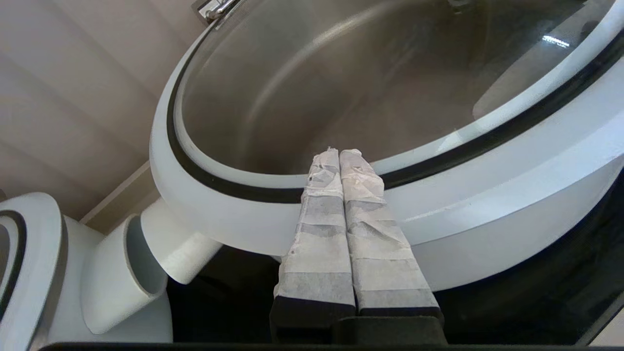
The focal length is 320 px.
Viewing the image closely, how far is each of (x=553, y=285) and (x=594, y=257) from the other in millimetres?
27

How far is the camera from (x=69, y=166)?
39.1 cm

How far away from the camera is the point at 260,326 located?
24.1 cm

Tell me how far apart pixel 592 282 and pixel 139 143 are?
0.469 meters

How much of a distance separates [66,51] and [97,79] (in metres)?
0.037

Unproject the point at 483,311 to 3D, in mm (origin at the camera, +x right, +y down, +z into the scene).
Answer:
(100, 77, 183)

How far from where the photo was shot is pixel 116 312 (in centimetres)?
20.2

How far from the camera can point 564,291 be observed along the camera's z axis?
0.565 ft

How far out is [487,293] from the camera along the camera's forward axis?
7.37 inches

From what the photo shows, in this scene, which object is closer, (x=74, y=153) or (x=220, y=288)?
(x=220, y=288)

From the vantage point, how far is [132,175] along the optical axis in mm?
426

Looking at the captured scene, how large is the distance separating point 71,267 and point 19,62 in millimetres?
242

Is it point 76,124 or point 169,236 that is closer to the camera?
point 169,236

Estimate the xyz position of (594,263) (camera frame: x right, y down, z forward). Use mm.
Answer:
(154, 46, 172)

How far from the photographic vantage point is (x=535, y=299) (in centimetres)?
17.6

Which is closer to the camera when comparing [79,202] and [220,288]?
[220,288]

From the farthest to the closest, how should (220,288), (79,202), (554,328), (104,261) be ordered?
(79,202) → (220,288) → (104,261) → (554,328)

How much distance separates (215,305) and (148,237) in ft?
0.314

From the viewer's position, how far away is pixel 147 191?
42.0 centimetres

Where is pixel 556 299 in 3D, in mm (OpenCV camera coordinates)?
(134, 66, 172)

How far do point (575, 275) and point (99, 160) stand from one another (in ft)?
1.595

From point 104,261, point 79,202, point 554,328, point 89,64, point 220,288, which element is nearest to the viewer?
point 554,328

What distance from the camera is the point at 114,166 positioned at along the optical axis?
41.9 cm
